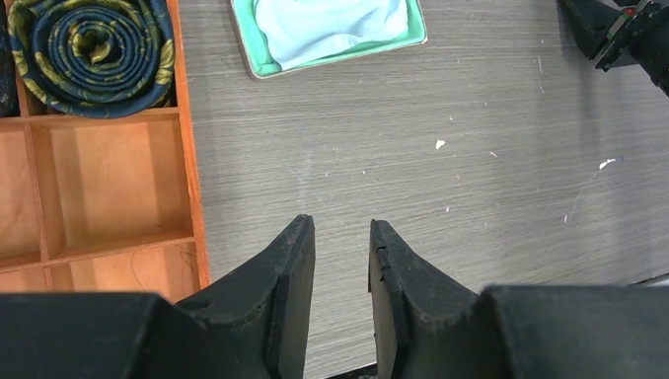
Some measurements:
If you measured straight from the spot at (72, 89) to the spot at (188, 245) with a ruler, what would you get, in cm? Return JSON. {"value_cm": 13.0}
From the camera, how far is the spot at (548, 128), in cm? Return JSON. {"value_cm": 44.8}
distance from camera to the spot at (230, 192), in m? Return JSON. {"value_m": 0.333}
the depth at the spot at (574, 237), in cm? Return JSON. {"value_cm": 47.0}
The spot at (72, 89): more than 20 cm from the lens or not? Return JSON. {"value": true}
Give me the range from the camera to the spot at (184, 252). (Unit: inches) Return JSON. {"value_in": 12.6}
